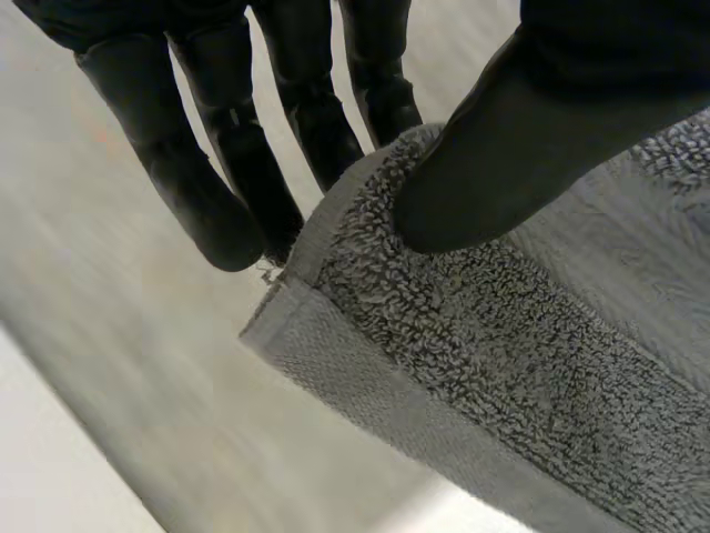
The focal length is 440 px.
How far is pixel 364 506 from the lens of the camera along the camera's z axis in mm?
542

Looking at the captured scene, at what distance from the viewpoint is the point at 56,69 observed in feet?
1.64

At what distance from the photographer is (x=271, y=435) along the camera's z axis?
532mm

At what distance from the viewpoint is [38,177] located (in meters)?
0.50

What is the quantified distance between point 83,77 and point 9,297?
271mm

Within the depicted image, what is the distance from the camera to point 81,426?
49.8 centimetres

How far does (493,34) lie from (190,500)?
2.236 feet

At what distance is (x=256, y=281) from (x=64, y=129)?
284mm

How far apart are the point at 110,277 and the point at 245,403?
221 mm

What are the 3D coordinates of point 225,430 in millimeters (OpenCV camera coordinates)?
(-158, 195, 527)

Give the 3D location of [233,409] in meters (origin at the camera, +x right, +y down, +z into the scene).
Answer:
(-0.149, 0.169, 0.528)

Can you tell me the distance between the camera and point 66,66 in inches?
19.79

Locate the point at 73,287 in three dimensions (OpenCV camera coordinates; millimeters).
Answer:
(-333, 20, 510)

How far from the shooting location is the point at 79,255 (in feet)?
1.67

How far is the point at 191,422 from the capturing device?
523 mm

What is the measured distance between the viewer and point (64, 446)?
469mm

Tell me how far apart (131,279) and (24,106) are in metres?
0.23

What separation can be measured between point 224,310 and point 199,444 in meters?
0.17
